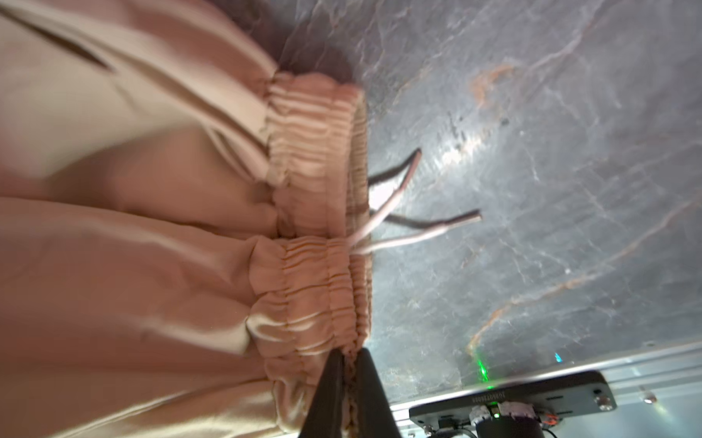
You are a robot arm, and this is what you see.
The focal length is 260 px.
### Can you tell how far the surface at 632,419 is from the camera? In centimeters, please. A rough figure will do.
Estimated at 30 centimeters.

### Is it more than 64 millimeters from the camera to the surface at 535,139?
Yes.

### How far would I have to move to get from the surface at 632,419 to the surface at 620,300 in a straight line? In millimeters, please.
About 224 millimeters, straight-line.

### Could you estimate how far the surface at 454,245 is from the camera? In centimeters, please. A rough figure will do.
Estimated at 17 centimeters.

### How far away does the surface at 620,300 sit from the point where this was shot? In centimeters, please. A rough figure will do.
It's roughly 19 centimeters from the lens.

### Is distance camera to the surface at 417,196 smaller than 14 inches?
Yes.

